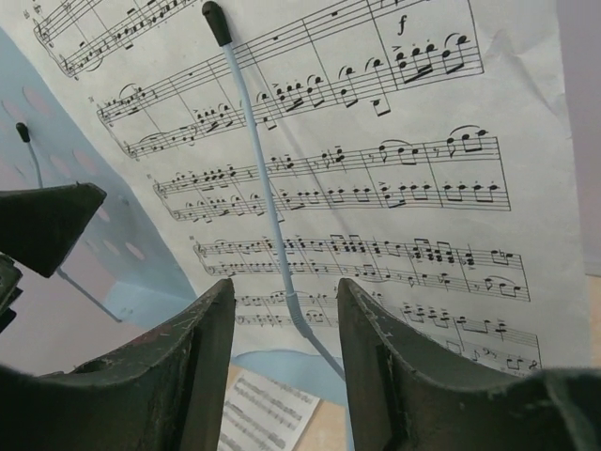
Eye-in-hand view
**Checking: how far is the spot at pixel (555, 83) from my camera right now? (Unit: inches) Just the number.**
3.7

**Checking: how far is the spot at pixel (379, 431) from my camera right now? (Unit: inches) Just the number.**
2.9

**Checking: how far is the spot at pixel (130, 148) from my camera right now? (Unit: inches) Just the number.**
8.0

